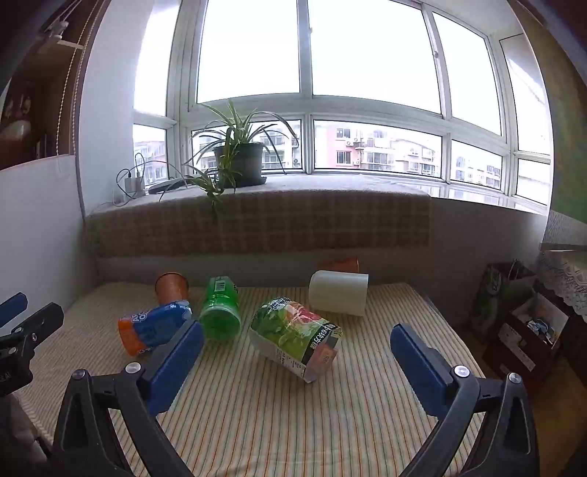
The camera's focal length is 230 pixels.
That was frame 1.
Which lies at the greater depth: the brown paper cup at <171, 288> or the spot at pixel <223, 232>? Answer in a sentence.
The spot at pixel <223, 232> lies farther out.
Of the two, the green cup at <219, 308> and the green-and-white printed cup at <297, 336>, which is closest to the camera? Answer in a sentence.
The nearer one is the green-and-white printed cup.
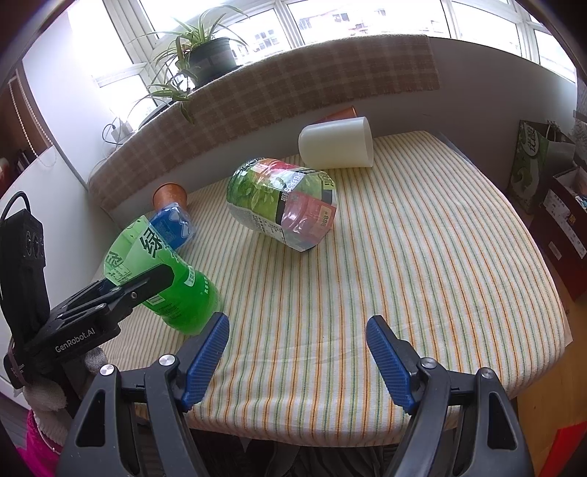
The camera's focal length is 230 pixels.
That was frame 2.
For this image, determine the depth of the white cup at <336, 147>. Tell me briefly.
Approximately 269 mm.
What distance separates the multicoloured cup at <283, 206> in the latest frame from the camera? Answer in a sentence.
It's about 183 mm away.
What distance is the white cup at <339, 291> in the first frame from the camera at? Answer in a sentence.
That's 357 mm.
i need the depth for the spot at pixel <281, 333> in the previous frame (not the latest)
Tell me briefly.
Around 249 mm.
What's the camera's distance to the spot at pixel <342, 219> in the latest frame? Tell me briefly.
Around 249 mm.
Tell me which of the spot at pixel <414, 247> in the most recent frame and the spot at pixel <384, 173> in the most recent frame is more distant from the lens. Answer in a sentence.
The spot at pixel <384, 173> in the most recent frame is the farther one.
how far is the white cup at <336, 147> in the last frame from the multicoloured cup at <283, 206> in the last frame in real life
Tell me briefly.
147 mm or so.
